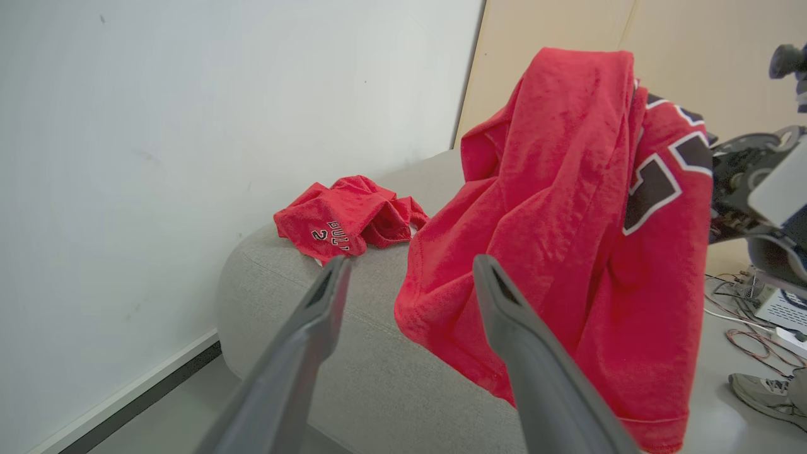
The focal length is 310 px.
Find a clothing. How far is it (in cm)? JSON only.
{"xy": [351, 215], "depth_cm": 40.9}
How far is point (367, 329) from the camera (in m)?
0.372
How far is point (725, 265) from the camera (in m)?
1.289
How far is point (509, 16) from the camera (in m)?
1.230
